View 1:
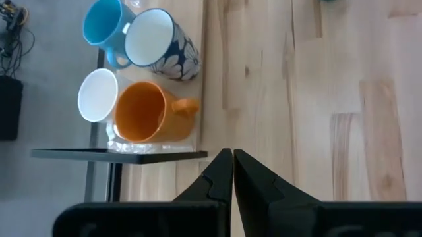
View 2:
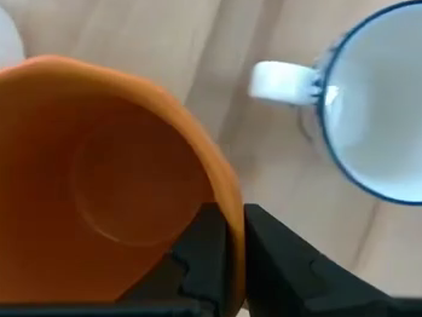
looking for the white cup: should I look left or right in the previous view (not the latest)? Left.
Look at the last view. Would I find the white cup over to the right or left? Right.
